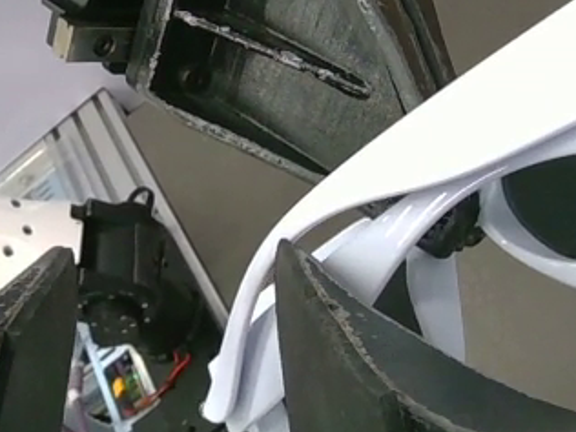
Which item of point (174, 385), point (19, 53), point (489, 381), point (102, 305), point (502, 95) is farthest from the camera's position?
point (19, 53)

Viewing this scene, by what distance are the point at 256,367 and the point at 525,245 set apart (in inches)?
2.50

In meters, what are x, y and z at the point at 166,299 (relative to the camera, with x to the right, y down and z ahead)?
(-0.092, 0.063, 0.538)

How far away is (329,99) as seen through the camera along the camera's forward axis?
15.8 cm

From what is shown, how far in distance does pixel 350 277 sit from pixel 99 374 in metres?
0.517

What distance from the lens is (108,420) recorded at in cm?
58.6

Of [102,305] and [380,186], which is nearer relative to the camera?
[380,186]

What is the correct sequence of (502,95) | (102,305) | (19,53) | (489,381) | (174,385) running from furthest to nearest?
1. (19,53)
2. (174,385)
3. (102,305)
4. (502,95)
5. (489,381)

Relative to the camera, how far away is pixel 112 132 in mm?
739

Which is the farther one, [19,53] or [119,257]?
[19,53]

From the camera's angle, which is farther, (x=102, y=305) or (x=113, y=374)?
(x=113, y=374)

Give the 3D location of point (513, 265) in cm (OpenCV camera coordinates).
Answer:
(15.0, 3.2, 51.0)

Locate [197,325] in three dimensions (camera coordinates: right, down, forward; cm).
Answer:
(-7.3, 8.7, 57.7)

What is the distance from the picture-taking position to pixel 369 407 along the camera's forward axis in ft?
0.263

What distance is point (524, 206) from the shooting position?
140 mm

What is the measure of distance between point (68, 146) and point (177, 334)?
30.2cm

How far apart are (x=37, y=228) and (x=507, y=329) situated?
314 mm

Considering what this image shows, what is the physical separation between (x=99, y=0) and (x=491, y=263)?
406mm

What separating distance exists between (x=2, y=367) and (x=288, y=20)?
4.11 inches

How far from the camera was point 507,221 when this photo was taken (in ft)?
0.461

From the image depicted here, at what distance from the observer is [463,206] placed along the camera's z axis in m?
0.144

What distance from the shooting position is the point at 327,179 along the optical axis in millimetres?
146

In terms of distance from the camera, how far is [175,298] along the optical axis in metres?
0.554
